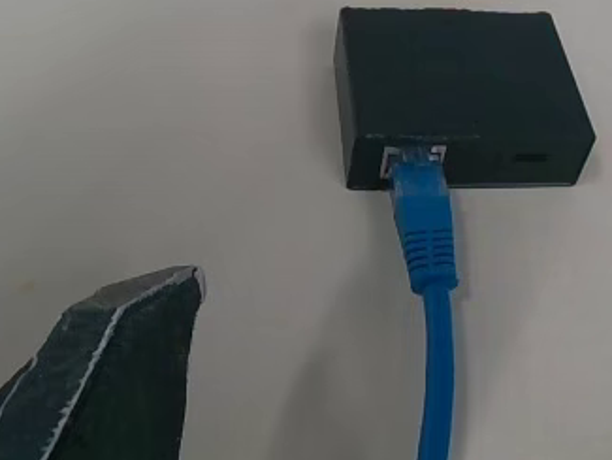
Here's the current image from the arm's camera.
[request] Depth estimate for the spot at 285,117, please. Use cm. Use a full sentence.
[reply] The depth of the spot at 285,117 is 18.3 cm.
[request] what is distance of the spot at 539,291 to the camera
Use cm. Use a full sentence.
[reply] The range from the camera to the spot at 539,291 is 15.4 cm.
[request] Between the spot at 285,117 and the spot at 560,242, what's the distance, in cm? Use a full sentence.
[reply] Between the spot at 285,117 and the spot at 560,242, the distance is 7.2 cm.
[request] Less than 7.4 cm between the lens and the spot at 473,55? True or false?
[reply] False.
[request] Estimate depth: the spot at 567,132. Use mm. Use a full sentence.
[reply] Measured from the camera, the spot at 567,132 is 160 mm away.
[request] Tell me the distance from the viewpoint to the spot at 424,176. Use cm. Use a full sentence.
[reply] The distance between the lens and the spot at 424,176 is 15.4 cm.
